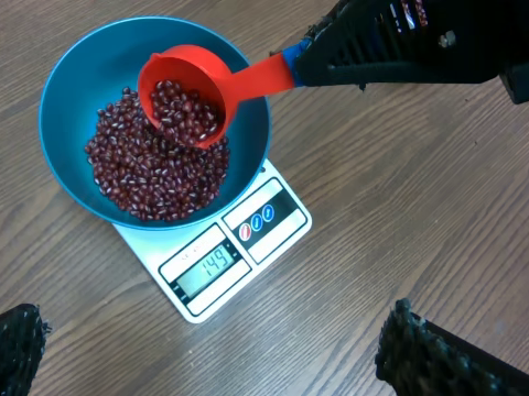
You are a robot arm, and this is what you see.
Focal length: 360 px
1. How far must the end effector travel sideways and vertically to aim directly at the red scoop? In centimetres, please. Leave out the unit. Use signs: + is right and up.
[-1.7, 5.1]
2. Looking at this frame, how far are the fingertips from the white scale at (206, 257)? In centimetres, please. Leave out the unit.
22.8
3. how far do the fingers have to go forward to get to the blue bowl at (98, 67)
In centimetres, please. Leave out the unit.
23.9
4. What direction, left or right, puts the gripper in line with the blue bowl?
left
5. From the fingertips, how far forward (along the gripper axis) is the red scoop? In centimetres, please. Leave out the unit.
15.0
6. In the eye-in-hand camera, how far vertically is the blue bowl from the gripper's approach line? In centimetres, please. Leave out the unit. Use signs: + is up.
4.1
